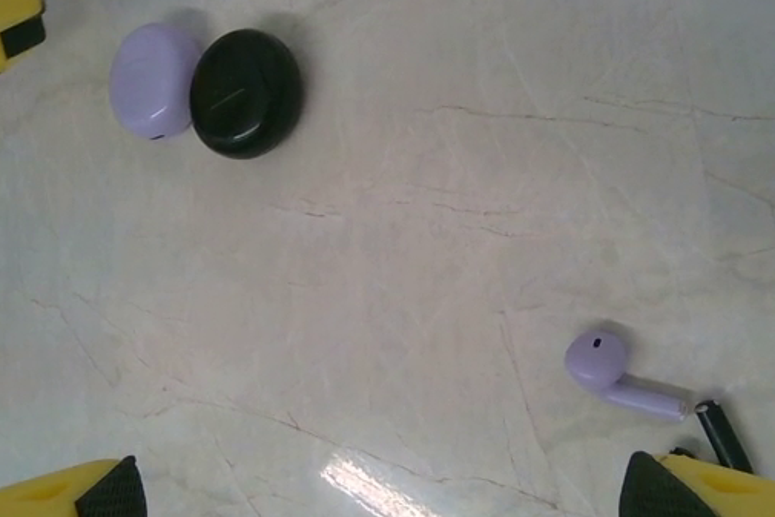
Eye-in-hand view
**Specify the displacement of the fingertips to the black round puck, resolved along the gripper's left-right, up-down and forward-back axes.**
left: 48mm; up: 31mm; forward: 157mm

**400mm forward along the gripper axis — would that still leave it short of the pale lavender charging case located at (155, 60)?**
no

**aim check on the lavender earbud located at (596, 359), tolerance 30mm**
no

**For the hand to aim right at the pale lavender charging case located at (155, 60), up or down according to its camera?**
up

**How deep is the lavender earbud located at (596, 359) relative to the fingertips, in the gripper's pointing direction?**
66mm

